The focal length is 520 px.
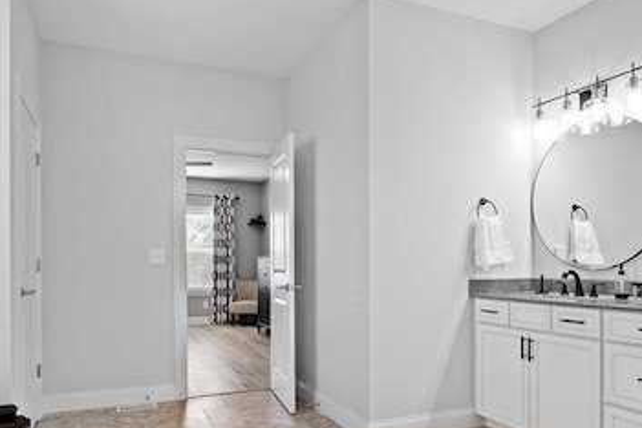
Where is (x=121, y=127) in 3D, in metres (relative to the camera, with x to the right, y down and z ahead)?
(-1.50, -0.63, 4.03)

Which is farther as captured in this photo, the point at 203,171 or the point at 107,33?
the point at 203,171

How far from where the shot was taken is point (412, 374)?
312cm

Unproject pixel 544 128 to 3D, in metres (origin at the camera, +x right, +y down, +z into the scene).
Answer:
(1.49, -0.55, 3.61)

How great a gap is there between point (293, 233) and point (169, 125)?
133cm

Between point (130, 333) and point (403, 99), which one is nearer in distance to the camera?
point (403, 99)

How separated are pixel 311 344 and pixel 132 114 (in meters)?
2.21

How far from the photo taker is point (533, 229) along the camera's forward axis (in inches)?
142

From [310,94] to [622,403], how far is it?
290cm

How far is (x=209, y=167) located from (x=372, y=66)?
18.0 feet

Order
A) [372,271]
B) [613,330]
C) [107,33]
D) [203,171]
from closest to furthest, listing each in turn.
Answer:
[613,330], [372,271], [107,33], [203,171]

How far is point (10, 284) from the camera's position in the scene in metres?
2.47

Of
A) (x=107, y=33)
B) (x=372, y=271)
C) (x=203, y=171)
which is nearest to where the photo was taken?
(x=372, y=271)

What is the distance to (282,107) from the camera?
182 inches

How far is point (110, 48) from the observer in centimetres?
402

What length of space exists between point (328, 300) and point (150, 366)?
1486 mm

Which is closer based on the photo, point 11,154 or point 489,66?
point 11,154

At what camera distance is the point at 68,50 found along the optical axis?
3943mm

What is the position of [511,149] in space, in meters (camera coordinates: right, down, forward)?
(1.28, -0.42, 3.60)

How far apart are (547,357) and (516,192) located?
1241 mm

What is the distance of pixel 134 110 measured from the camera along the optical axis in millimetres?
4076

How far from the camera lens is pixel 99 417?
3.43 m

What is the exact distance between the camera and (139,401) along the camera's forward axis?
3.78m
